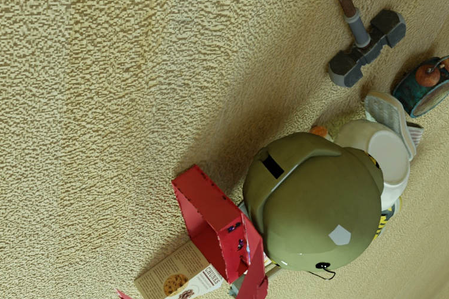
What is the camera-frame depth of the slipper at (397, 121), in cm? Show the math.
Opposite edges: (367, 93), (418, 144)
True size across the line of sight ≈ 14.9 cm
Size in pixels = √((418 - 367)² + (144 - 93)²) = 72 px
Focal length ≈ 540 px
Depth = focal length × true size / size in pixels = 540 × 14.9 / 72 = 111.8 cm
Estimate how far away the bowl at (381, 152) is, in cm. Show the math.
Opposite edges: (345, 123), (399, 197)
True size across the line of sight ≈ 17.8 cm
Size in pixels = √((399 - 345)² + (197 - 123)²) = 92 px
Depth = focal length × true size / size in pixels = 540 × 17.8 / 92 = 104.5 cm
